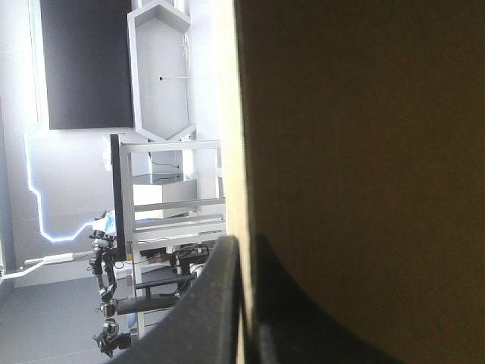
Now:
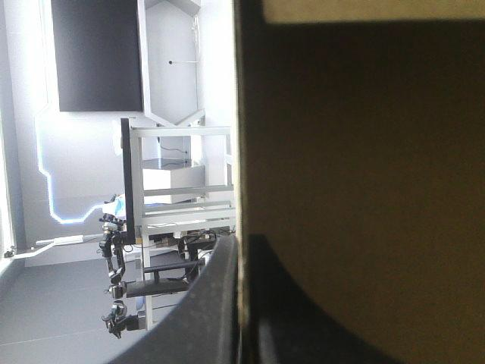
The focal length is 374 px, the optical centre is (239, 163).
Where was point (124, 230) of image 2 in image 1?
[115, 246]
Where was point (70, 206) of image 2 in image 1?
[60, 224]
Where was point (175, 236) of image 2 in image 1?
[167, 251]
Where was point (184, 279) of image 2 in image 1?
[176, 294]
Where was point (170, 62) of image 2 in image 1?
[161, 78]
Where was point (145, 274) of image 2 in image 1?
[136, 291]
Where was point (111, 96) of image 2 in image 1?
[102, 113]
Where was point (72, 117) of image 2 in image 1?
[62, 135]
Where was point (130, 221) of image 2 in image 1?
[121, 236]
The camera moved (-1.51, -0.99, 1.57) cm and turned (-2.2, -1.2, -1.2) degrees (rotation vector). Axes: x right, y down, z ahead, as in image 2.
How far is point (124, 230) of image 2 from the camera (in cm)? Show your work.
Same point in image 1: (115, 246)
Lens distortion: small
Corrected for the turn = (115, 246) rotated by (2.2, 1.2, 1.2) degrees = (123, 228)
Disparity in y = 228 - 230 = -2 px, too small to triangulate
Depth ~ 285.9 cm
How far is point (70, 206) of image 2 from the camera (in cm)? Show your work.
Same point in image 1: (60, 224)
Lens distortion: small
Corrected for the turn = (60, 224) rotated by (2.2, 1.2, 1.2) degrees = (69, 205)
Disparity in x = 69 - 70 = -1 px, too small to triangulate
Depth ~ 561.6 cm
